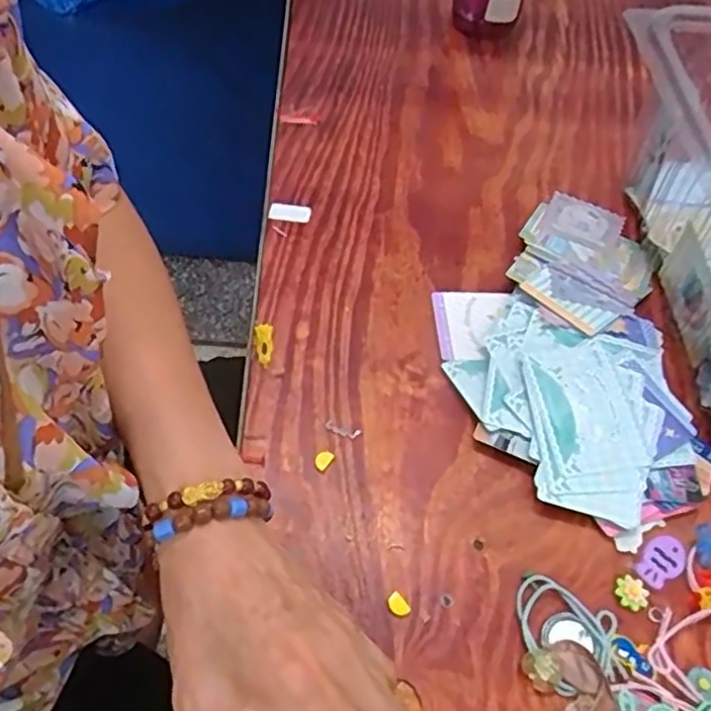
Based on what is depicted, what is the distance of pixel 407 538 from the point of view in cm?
38.9

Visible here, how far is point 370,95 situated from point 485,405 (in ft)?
1.14

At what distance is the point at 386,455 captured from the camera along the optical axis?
1.367 ft

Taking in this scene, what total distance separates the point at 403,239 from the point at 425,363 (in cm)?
11.9

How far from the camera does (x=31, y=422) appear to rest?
0.25 metres

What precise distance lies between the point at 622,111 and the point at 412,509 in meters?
0.46

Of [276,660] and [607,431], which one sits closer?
[276,660]

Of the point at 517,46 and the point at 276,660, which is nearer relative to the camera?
the point at 276,660

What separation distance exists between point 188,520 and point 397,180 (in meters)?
0.37

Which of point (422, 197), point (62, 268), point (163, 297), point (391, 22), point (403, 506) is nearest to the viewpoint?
point (62, 268)

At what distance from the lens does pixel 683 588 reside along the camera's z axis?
1.255 feet

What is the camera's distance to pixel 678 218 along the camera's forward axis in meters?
0.52

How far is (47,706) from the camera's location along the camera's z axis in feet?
1.20

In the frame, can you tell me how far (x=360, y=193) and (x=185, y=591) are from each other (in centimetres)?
36.6

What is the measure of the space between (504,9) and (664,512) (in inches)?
20.40

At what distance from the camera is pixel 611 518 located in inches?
15.51

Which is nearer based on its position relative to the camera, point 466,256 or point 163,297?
point 163,297

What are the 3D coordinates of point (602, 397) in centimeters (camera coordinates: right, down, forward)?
(15.9, 2.7, 43.1)

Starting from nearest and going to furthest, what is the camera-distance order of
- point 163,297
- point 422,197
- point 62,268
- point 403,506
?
point 62,268, point 163,297, point 403,506, point 422,197

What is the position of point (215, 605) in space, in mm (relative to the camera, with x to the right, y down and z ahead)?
(-57, 103, 273)

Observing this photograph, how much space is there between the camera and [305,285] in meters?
0.49

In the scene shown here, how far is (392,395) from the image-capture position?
0.44m

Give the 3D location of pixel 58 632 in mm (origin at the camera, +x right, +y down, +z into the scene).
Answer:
(-163, 152, 364)
